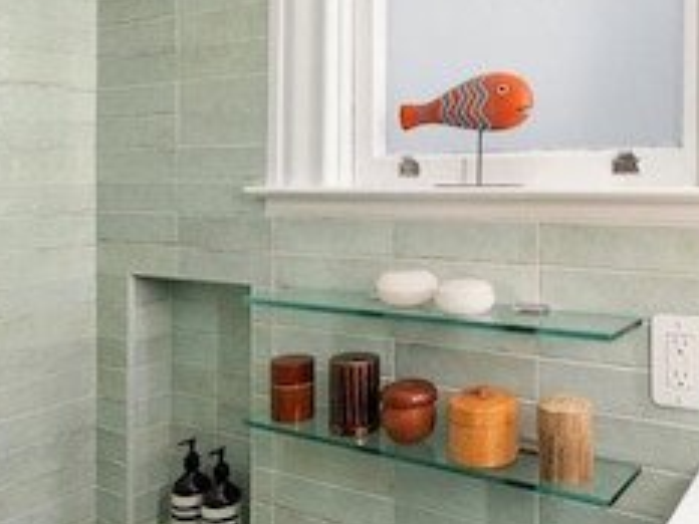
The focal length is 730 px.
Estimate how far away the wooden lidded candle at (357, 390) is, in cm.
120.2
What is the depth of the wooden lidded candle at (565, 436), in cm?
102.5
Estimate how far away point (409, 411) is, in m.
1.15
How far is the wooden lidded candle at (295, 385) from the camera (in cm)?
125.5
